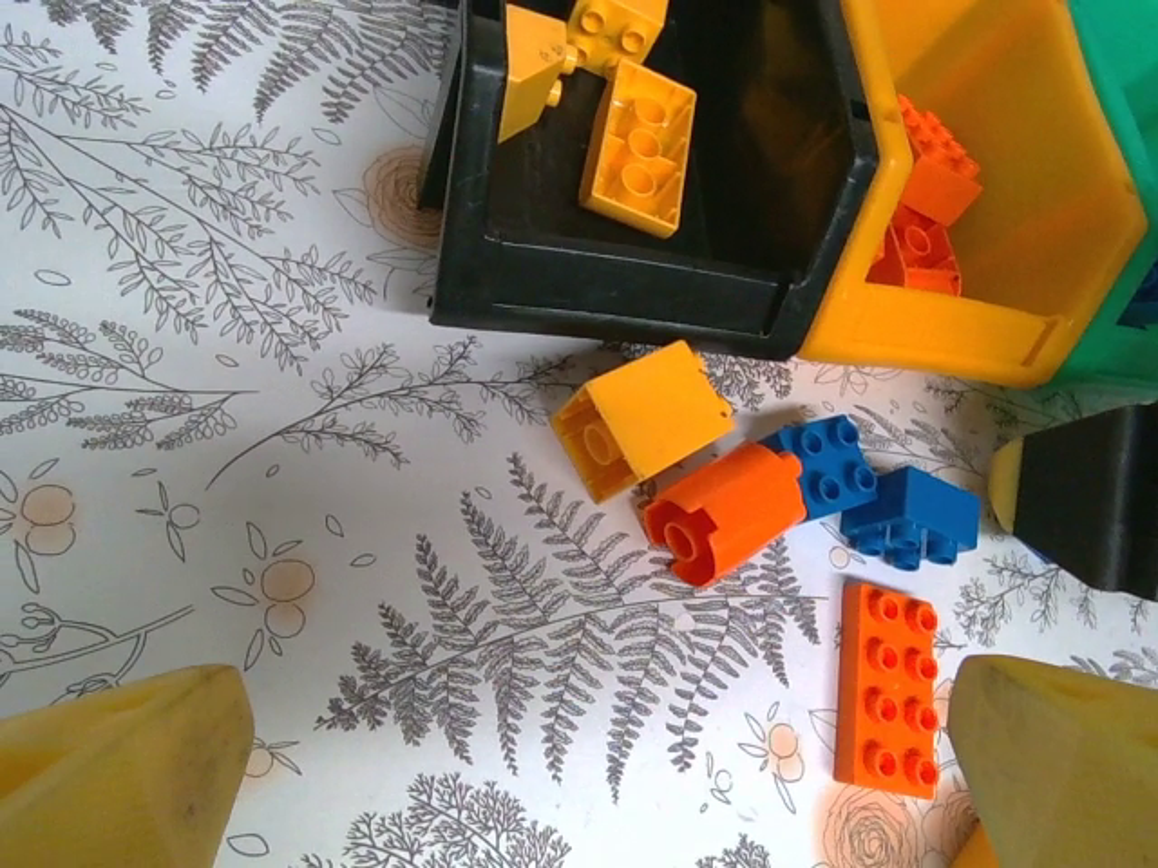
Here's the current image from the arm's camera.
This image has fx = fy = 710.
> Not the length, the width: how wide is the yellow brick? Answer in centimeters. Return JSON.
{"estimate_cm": 3.2}
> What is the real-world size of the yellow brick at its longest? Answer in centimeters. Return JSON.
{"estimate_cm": 4.9}
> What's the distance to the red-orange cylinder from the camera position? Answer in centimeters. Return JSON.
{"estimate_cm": 20.2}
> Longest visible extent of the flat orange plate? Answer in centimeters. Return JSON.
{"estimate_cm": 6.2}
